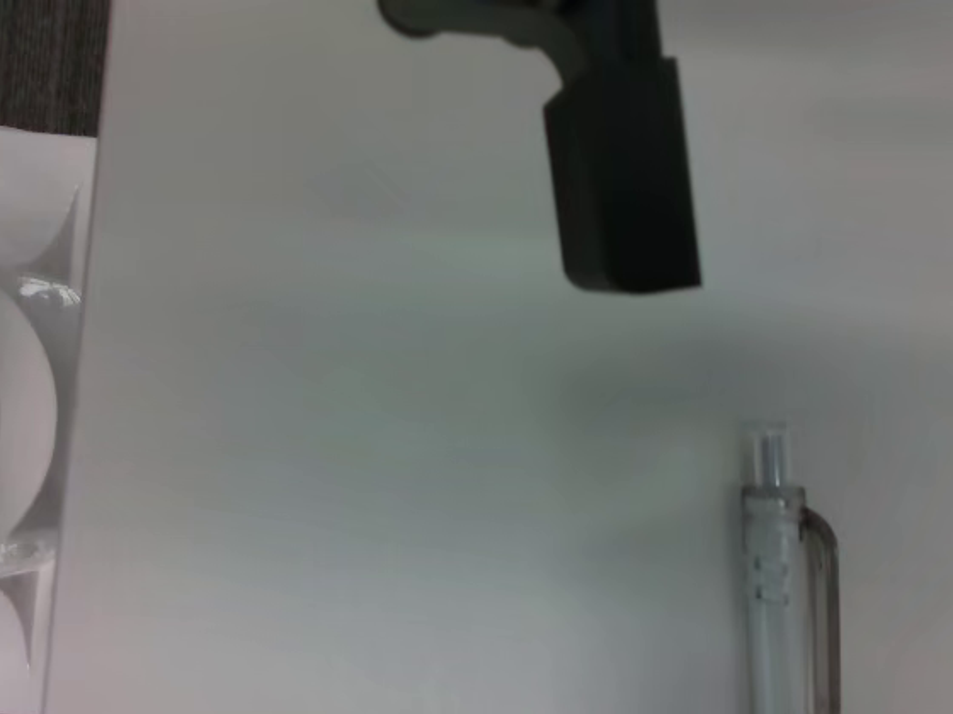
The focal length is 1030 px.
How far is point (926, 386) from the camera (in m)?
0.181
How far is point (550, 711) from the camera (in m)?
0.183
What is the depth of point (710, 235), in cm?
18.3
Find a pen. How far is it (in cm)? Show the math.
Pixel: (792, 646)
Edge pixels: (746, 622), (840, 618)
Span in the image = √((840 - 746)² + (622 - 618)²) = 94 px
Physical span ≈ 1.6 cm
Depth = focal length · physical span / span in the image = 1030 · 1.6 / 94 = 17.5 cm
